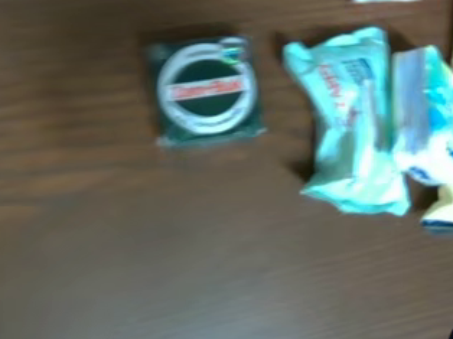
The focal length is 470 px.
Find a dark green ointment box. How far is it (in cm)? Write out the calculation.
Position in the image: (204, 81)
Edges: (155, 97), (256, 83)
Apparent size = √((256 − 155)² + (97 − 83)²) = 102 px
Physical size ≈ 6.2 cm
Distance = focal length × physical size ÷ apparent size = 470 × 6.2 ÷ 102 = 28.6 cm
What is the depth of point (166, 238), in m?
0.303
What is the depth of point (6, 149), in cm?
29.4
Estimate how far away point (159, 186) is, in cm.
30.4
